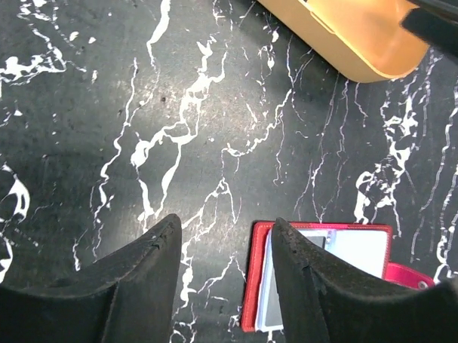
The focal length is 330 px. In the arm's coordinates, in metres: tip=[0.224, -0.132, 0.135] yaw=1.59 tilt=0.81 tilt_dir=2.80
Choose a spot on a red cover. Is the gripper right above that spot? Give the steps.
Red cover: at (399, 274)
Going straight down, the gripper lands at: (175, 186)
Error right in the picture ~ 0.237 m
Error up in the picture ~ -0.106 m
Picture right, in the arm's axes = (cos(yaw), sin(yaw)) = (cos(1.59), sin(1.59)) = (-0.019, 1.000)
Picture up, in the arm's axes = (-sin(yaw), cos(yaw)) = (-1.000, -0.019)
Move = error right * picture right + error up * picture up = 0.237 * (-0.019, 1.000) + (-0.106) * (-1.000, -0.019) = (0.101, 0.239) m
Goal = tip + move = (0.224, -0.132) + (0.101, 0.239) = (0.325, 0.107) m
Distance to move = sqrt(0.101**2 + 0.239**2) = 0.259 m
Lined up (within 0.02 m)? 0.259 >= 0.02, so no
